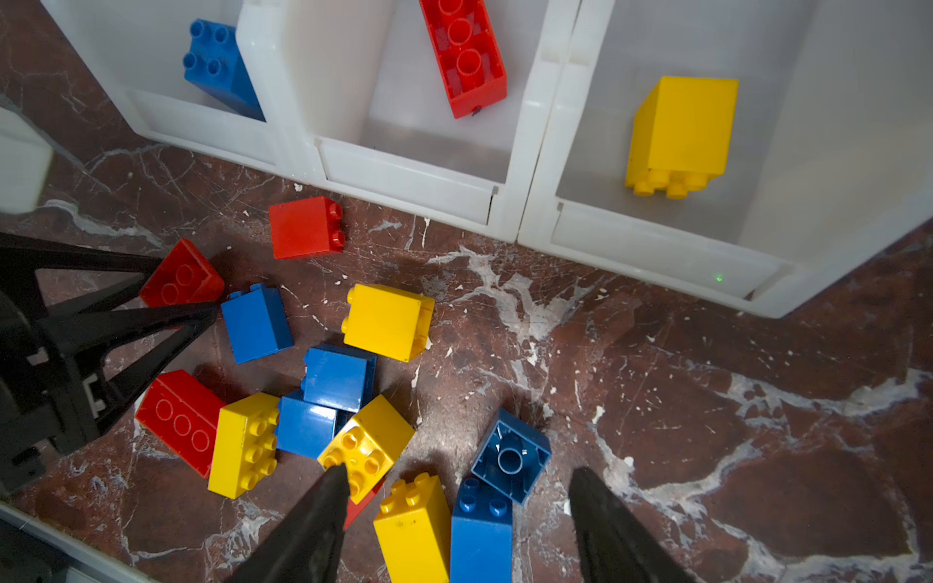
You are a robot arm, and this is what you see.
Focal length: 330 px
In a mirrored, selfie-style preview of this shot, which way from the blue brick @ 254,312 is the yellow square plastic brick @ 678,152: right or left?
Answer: left
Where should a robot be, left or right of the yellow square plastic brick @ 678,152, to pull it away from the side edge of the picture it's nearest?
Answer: left
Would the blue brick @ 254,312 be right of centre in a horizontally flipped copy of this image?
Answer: yes
